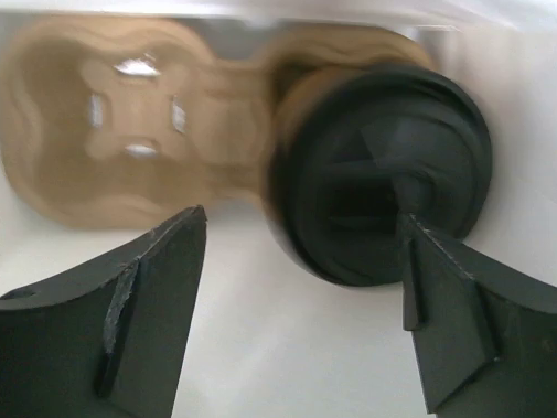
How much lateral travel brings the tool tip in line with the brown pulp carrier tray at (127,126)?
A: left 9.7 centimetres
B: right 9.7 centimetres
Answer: A
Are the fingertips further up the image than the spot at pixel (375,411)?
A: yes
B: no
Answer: A
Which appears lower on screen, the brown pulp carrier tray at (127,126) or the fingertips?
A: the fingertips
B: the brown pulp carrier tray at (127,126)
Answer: A
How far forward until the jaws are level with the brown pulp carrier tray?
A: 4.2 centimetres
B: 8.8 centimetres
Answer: B
